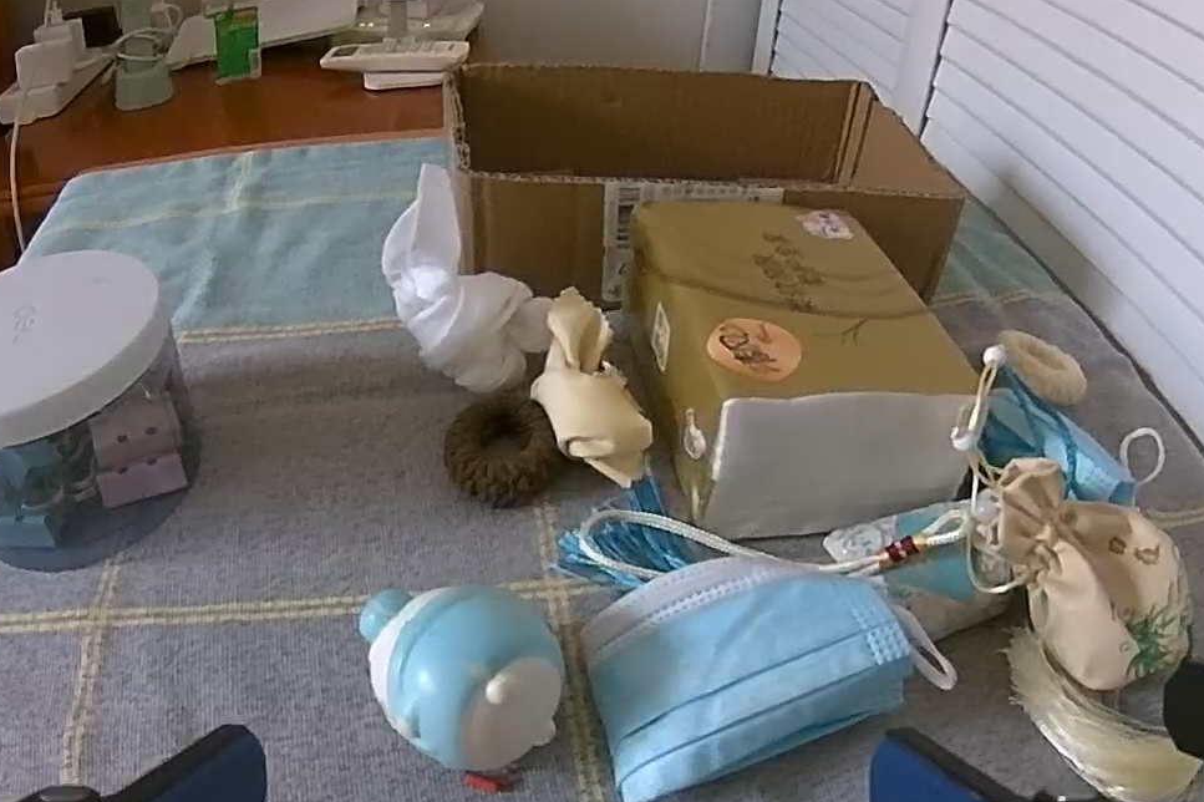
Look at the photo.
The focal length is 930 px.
Moving the white cloth at (472, 328) toward the brown scrunchie: up or down, as seen in the picture?
=> Down
Toward the white cloth at (472, 328) in the image: is the cream drawstring pouch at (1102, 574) moved up or down?
=> Up
With the gripper camera view in mind, would the brown scrunchie be narrower than 6.6cm? Return a boolean.
=> True
To reach the cream drawstring pouch, does the white cloth at (472, 328) need to go left or right, judging by the image?
=> Right
Which side of the image would the brown scrunchie move toward on its way to the cream drawstring pouch, the left or the right?
=> Right
